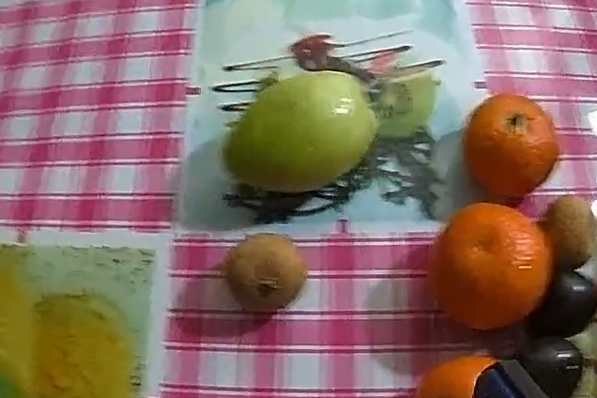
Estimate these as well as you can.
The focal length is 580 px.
A guess about which side of the orange at (492, 257) the green fruit at (310, 126) is on turned out incorrect. Which side was guessed, left or right?
Answer: Right
A curtain is raised over the photo from its bottom edge. Which of the orange at (492, 257) or the green fruit at (310, 126) gets covered first?
Answer: The orange
Which way, right or left in the camera view, would the green fruit at (310, 126) need to slide to close the horizontal gap with the orange at (492, 257)?
Answer: Right
